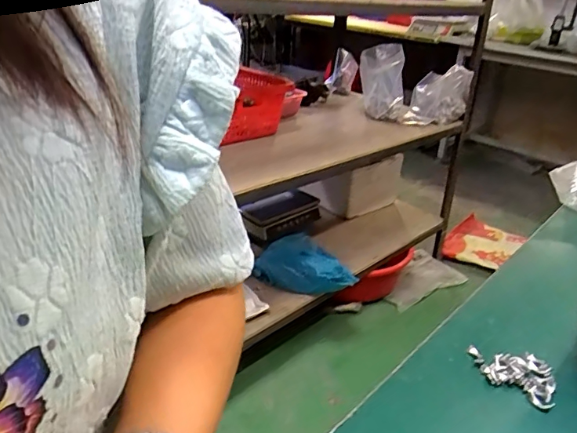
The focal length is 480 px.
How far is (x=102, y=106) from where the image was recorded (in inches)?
7.58

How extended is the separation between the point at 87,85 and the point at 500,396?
343 millimetres

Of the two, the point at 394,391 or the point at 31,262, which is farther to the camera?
the point at 394,391

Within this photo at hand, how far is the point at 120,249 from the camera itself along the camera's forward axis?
232mm

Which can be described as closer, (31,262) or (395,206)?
(31,262)

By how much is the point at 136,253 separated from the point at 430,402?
0.776ft

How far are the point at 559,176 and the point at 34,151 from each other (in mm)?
698

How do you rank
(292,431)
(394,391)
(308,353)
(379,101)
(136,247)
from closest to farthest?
(136,247), (394,391), (292,431), (308,353), (379,101)

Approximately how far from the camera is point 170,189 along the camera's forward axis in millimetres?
242

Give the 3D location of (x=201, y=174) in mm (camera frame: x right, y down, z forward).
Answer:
(-43, -21, 243)

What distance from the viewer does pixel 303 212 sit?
5.505 ft

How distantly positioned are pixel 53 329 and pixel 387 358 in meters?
1.289

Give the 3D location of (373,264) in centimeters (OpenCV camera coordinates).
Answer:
(27.7, 15.6, 155.2)

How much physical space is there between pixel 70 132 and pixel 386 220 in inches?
61.87

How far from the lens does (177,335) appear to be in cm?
30.1

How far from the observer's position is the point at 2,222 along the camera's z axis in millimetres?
164

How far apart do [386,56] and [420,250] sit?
74.9 cm

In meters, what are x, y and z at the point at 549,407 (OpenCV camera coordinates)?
(0.189, 0.138, 0.339)

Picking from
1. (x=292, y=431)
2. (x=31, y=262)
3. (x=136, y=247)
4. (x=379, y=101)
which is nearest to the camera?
(x=31, y=262)

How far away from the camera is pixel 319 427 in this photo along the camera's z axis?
1188 millimetres

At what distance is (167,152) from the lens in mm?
242

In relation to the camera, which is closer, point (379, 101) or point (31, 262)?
point (31, 262)

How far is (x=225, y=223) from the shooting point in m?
0.334
